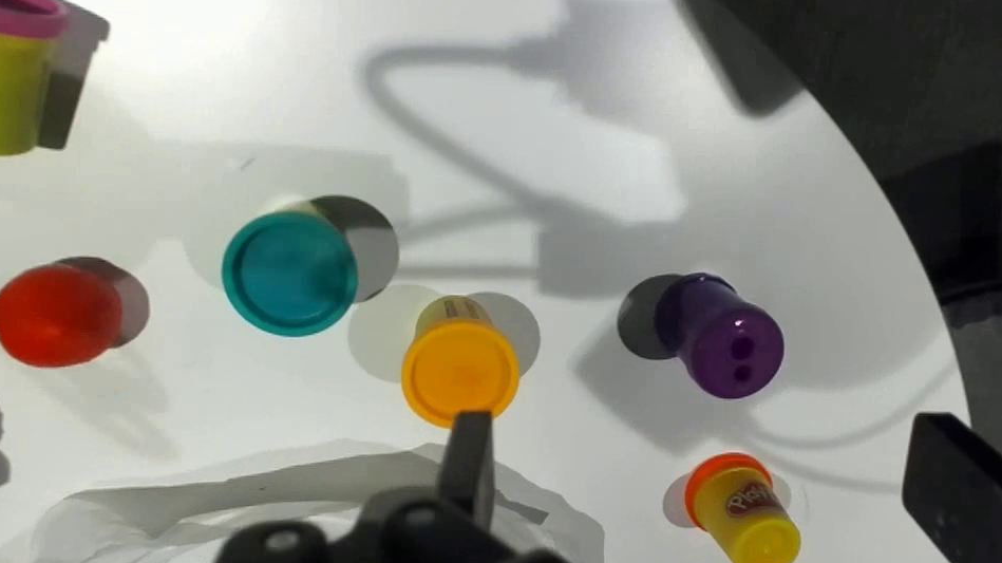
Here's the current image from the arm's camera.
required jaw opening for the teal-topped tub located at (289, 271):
51 millimetres
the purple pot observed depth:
355 millimetres
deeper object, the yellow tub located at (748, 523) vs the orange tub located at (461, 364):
the yellow tub
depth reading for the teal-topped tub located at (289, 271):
307 millimetres
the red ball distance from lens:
305 millimetres
